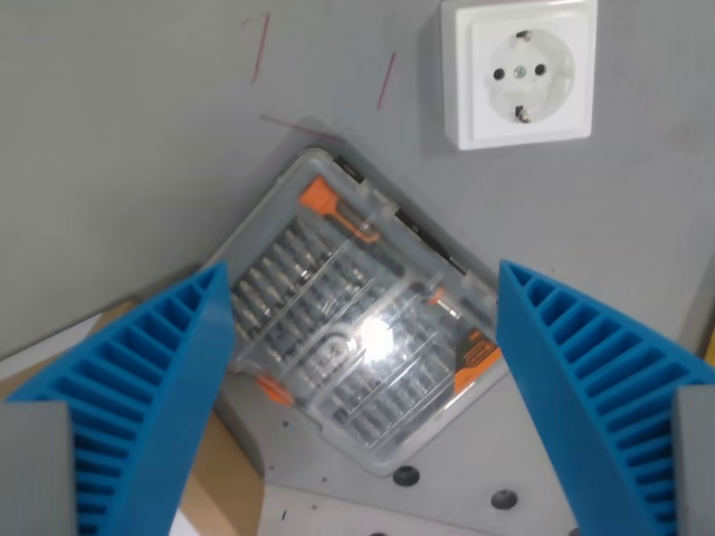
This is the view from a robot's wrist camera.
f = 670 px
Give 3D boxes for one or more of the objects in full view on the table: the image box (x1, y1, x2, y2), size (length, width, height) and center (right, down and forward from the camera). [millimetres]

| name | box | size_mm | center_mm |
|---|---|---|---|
| clear plastic screwdriver bit case | [212, 150, 505, 475] | [168, 133, 26] | [-3, 31, 391] |

